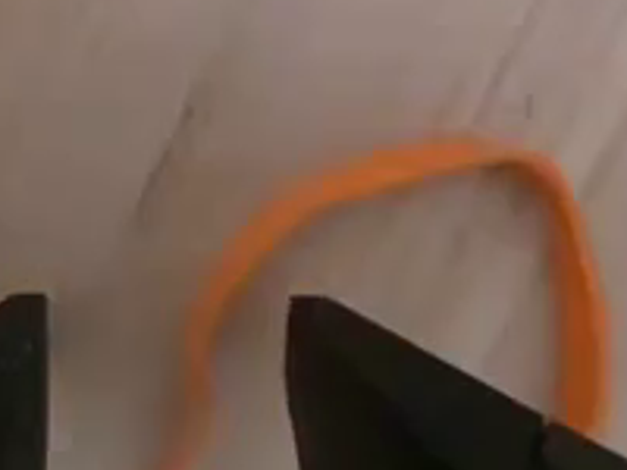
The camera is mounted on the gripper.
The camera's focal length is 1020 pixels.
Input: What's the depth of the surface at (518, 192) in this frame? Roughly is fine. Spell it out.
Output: Twelve centimetres.
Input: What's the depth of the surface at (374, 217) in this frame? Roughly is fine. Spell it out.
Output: Twelve centimetres.
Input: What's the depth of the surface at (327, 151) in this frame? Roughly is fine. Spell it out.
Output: Eleven centimetres.
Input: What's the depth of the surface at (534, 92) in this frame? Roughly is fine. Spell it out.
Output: Twelve centimetres.
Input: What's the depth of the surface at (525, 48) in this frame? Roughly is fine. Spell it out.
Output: Twelve centimetres.
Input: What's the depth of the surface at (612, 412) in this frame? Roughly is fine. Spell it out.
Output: Thirteen centimetres.
